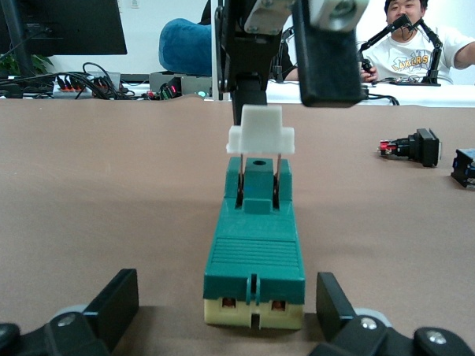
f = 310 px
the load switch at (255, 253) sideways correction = right by 0.015m
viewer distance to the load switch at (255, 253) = 0.141m
